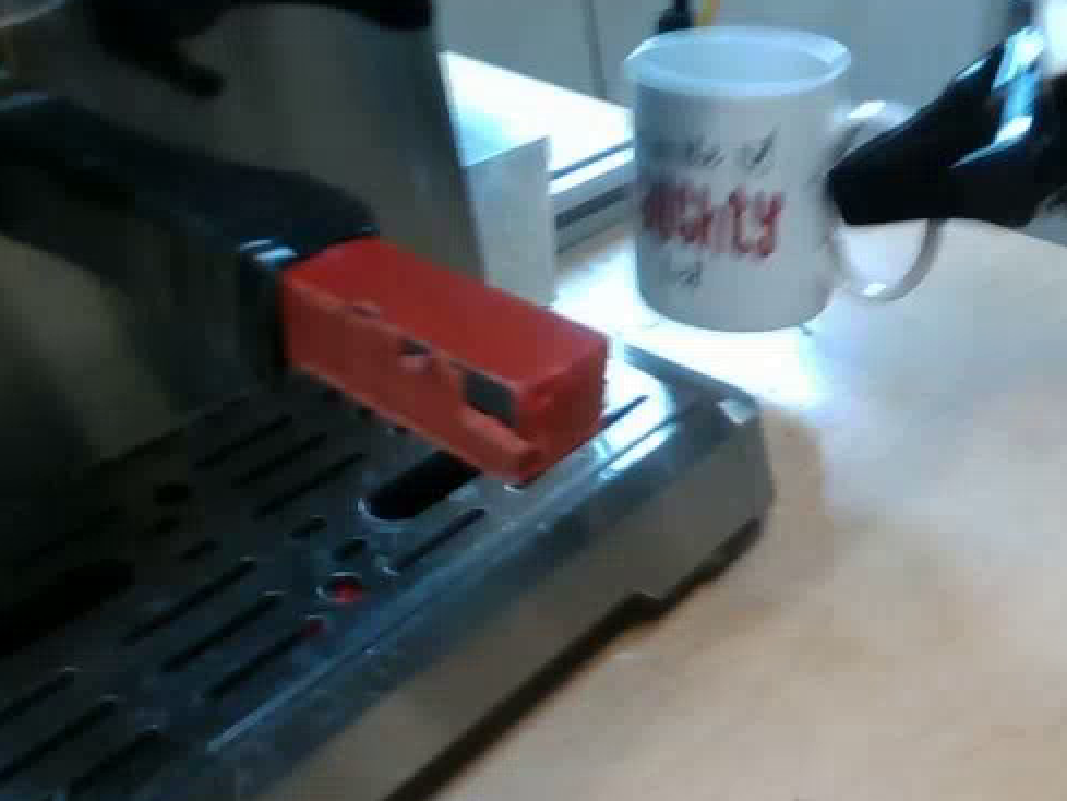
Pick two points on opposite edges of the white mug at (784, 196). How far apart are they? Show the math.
Actual size ≈ 11.1 cm
Opposite edges: (776, 28), (791, 327)
Size in pixels = √((791 − 776)² + (327 − 28)²) = 299 px
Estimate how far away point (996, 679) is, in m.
0.41
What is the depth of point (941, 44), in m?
1.23
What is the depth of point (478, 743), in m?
0.38
